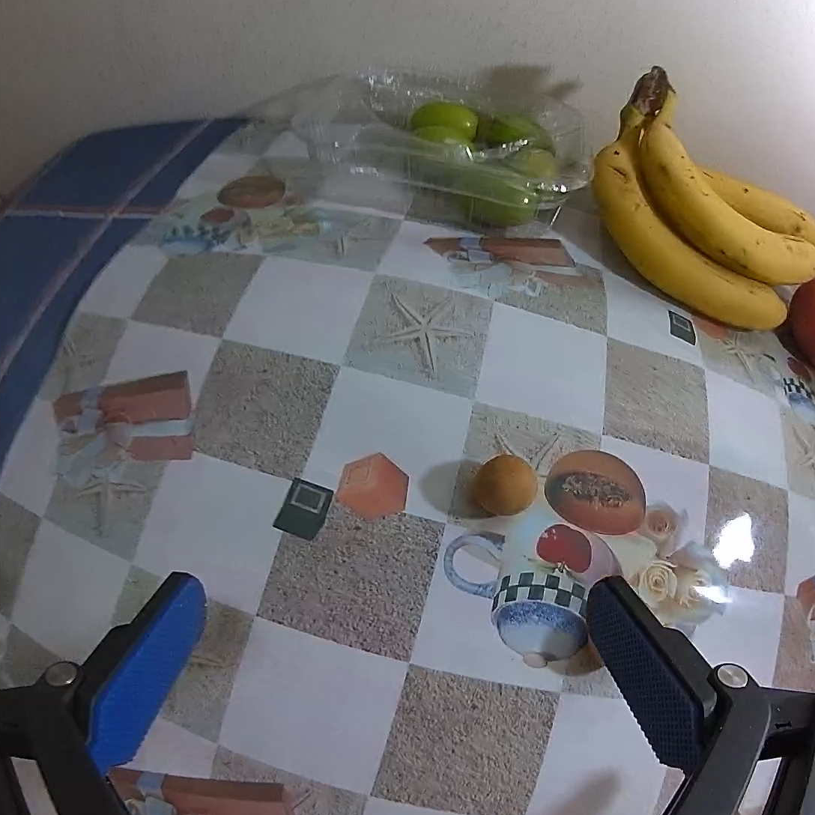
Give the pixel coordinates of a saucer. I can't answer that: there isn't a saucer in the photo.
What gripper opening do I need for the small brown fruit? Tell me briefly. Close to 2.7 cm.
